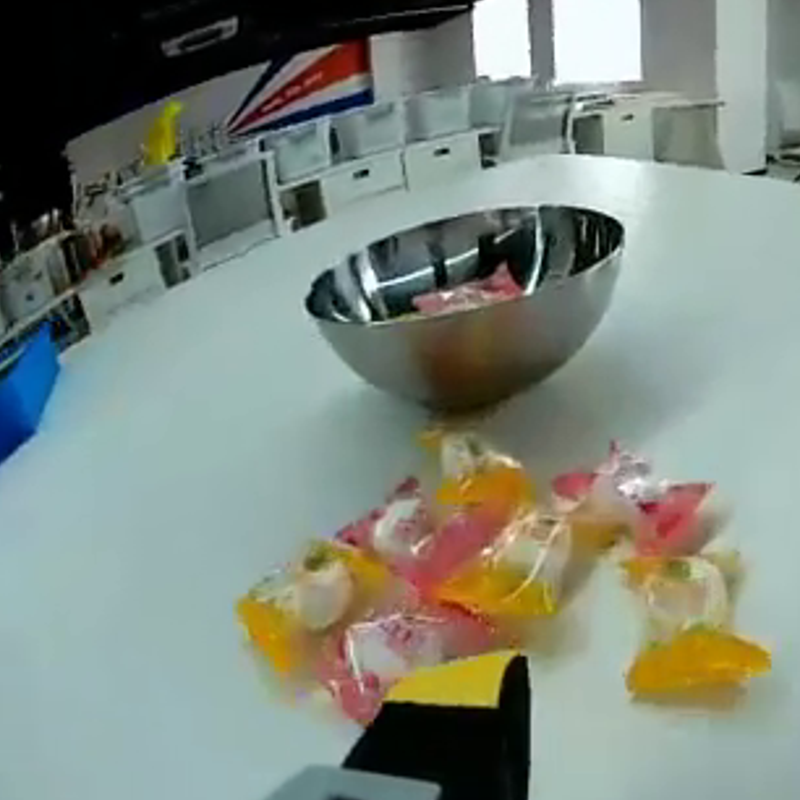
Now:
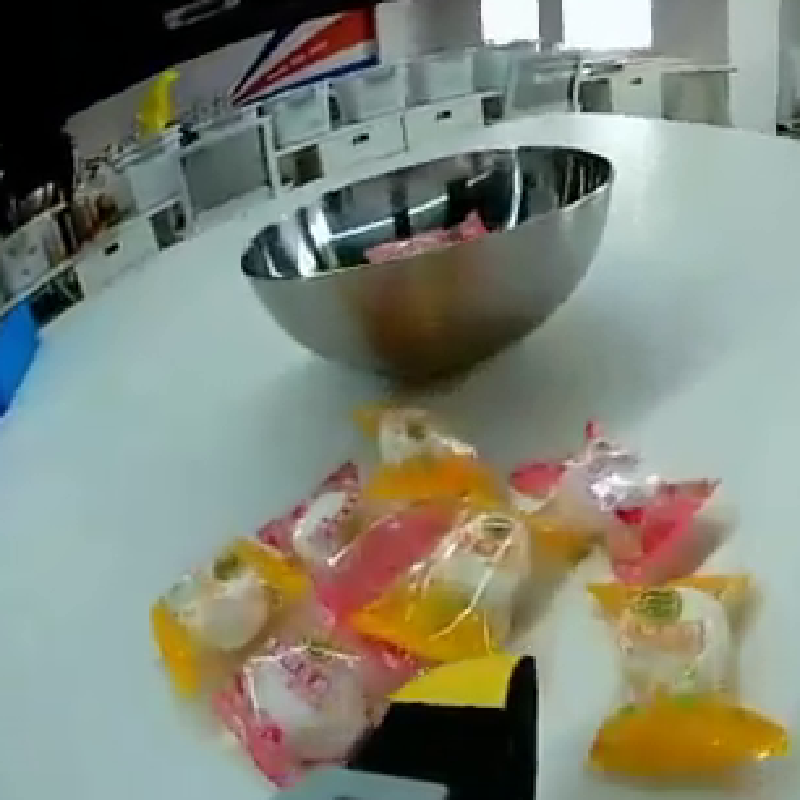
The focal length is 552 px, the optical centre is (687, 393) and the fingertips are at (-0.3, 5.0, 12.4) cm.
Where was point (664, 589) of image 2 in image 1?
[677, 559]
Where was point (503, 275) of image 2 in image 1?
[537, 326]
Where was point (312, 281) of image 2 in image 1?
[377, 327]
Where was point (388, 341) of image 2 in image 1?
[441, 379]
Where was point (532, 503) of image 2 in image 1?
[568, 504]
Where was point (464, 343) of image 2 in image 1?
[504, 381]
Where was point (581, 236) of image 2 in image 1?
[599, 289]
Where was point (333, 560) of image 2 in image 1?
[415, 549]
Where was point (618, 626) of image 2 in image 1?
[642, 588]
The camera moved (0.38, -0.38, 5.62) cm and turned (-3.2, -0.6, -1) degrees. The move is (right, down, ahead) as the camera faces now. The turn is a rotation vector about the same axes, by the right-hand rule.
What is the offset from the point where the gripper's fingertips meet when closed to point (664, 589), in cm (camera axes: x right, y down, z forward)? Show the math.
Match in image 1: (677, 559)
Lens distortion: small
Corrected for the turn = (677, 559) rotated by (3.2, 0.6, 1) degrees = (680, 526)
Parallax in y = 526 - 589 = -63 px
Pixels from centre = 526 - 393 = 133 px
Depth = (focal length × move down - pixels from centre × move ahead) / parallax = (552 × (-0.38) - 133 × 5.62) / (-63) = (-209.76 - 747.46) / (-63) = -957.22 / (-63) = 15.2 cm
Right of the camera ≈ -0.7 cm
Down from the camera ≈ 5.7 cm
From the fingertips = (right, down, depth) - fingertips = (-0.7, 5.7, 15.2) - (-0.3, 5.0, 12.4) = (-0.4, 0.7, 2.8) cm
Would closing now pinch that exact spot? no
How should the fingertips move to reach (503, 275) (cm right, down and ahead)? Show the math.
Match in image 1: (537, 326)
Lens distortion: too large to triangulate
Depth by eye ≈ 19.9 cm
Right of the camera ≈ -7.0 cm
Down from the camera ≈ -4.5 cm
From the fingertips = (right, down, depth) - fingertips = (-7.0, -4.5, 19.9) - (-0.3, 5.0, 12.4) = (-6.7, -9.5, 7.5) cm
Would closing now pinch that exact spot? no
